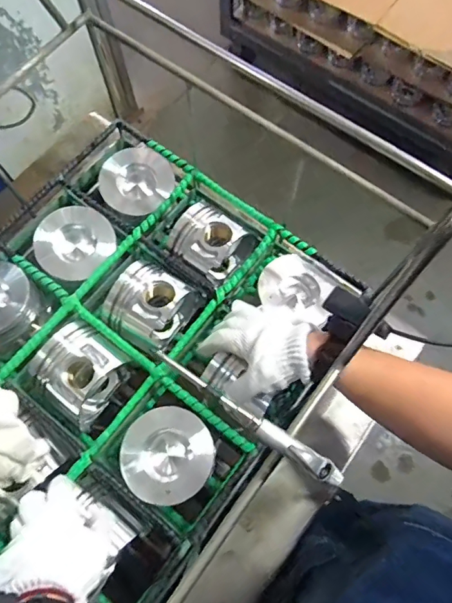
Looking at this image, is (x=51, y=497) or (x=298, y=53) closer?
(x=51, y=497)

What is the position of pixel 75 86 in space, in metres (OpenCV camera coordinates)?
(-0.439, -0.627, 1.284)

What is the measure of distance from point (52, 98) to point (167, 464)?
3.752 feet

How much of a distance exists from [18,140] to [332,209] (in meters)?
0.919

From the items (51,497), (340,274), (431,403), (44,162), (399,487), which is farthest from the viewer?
(399,487)

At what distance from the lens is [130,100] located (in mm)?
1544

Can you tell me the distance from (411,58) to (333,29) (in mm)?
262

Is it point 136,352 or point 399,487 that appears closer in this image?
point 136,352

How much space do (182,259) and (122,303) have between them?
10.4 centimetres

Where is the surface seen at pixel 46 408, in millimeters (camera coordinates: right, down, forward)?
(-233, 139, 571)

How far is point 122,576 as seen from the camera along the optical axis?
62.1 cm

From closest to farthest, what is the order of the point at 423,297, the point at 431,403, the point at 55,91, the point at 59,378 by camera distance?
1. the point at 431,403
2. the point at 59,378
3. the point at 55,91
4. the point at 423,297

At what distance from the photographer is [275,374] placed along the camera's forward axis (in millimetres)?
474

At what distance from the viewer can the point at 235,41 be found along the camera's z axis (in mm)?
1563

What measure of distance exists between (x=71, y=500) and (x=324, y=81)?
147.4 cm

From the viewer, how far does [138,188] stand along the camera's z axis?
2.211 feet

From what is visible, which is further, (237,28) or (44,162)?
(237,28)

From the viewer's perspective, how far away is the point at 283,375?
0.475 m

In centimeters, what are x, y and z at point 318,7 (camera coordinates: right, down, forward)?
(27.9, -88.8, 132.7)

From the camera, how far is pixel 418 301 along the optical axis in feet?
4.651

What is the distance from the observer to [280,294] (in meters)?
0.608

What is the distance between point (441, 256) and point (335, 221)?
1.753 feet

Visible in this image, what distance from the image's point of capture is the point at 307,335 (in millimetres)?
477
